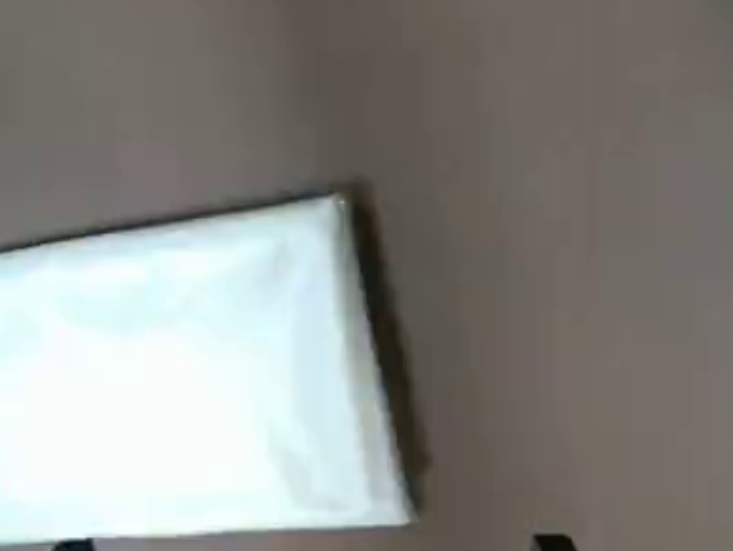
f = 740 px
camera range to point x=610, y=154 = 421 millimetres
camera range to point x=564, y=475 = 482 millimetres
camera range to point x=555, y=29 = 410 millimetres
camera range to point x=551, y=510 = 491 millimetres
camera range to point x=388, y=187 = 461 millimetres
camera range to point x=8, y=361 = 575 millimetres
